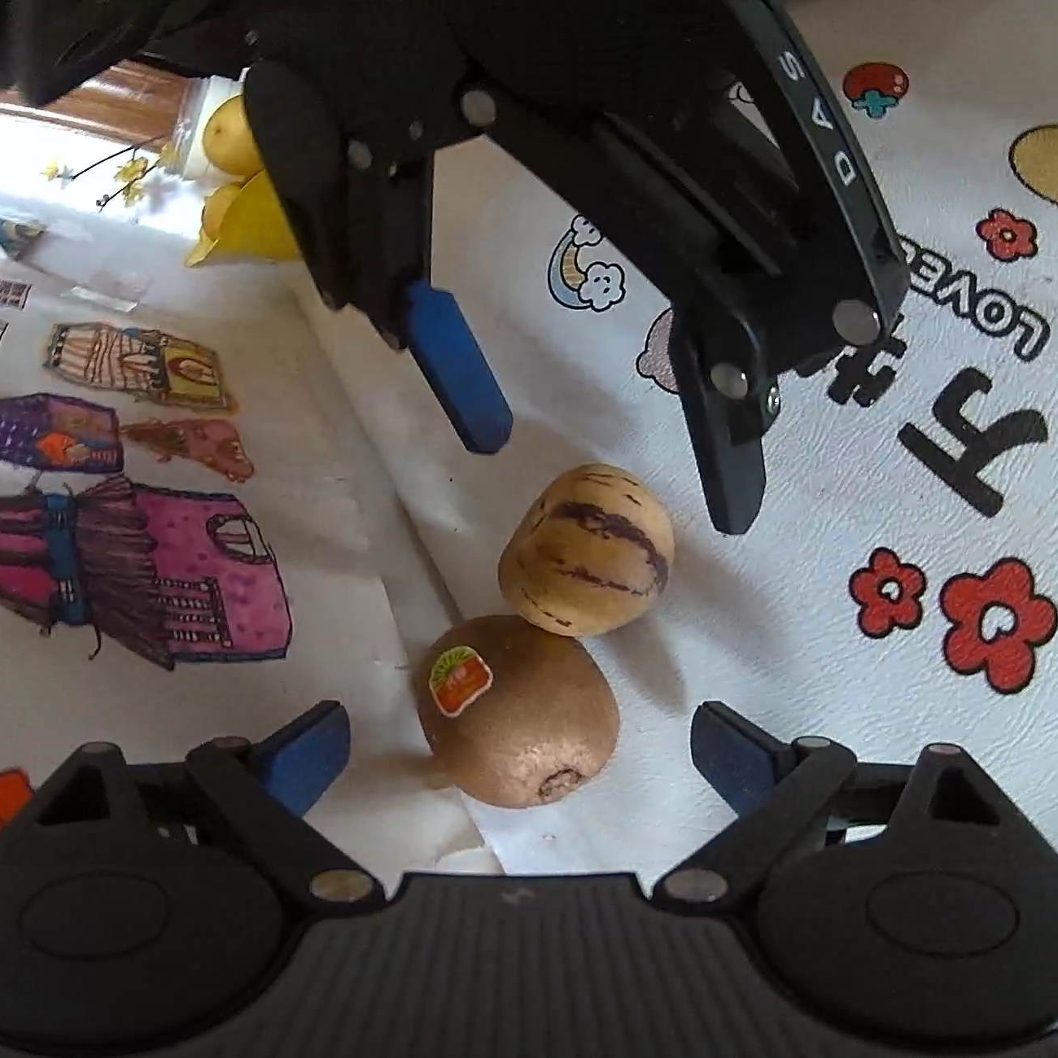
Based on the image, is the kiwi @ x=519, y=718 less than 12cm across?
yes

If the robot picked up the white cloth @ x=754, y=626, would it need to carry it left or right to reach the kiwi?
left

